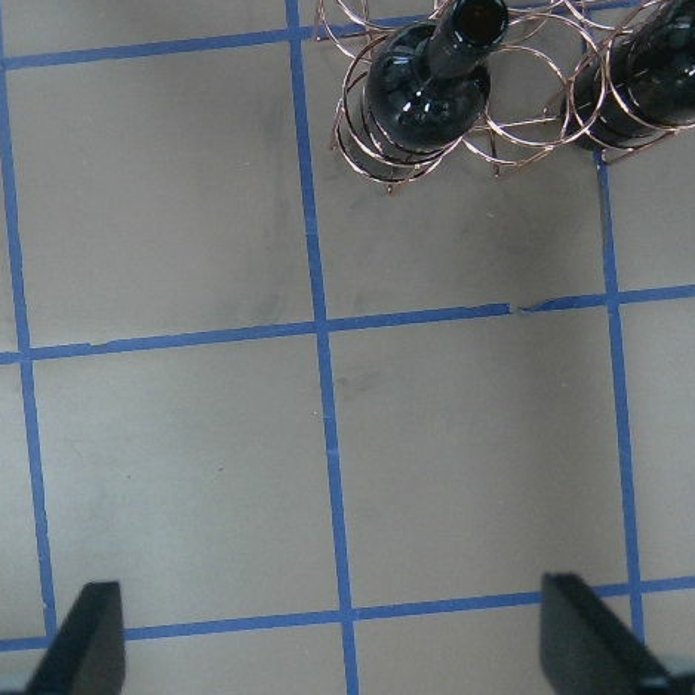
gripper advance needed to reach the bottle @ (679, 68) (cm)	25.2
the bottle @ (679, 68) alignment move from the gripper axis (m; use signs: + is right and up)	0.221, 0.193
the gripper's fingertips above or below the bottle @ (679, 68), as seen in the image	below
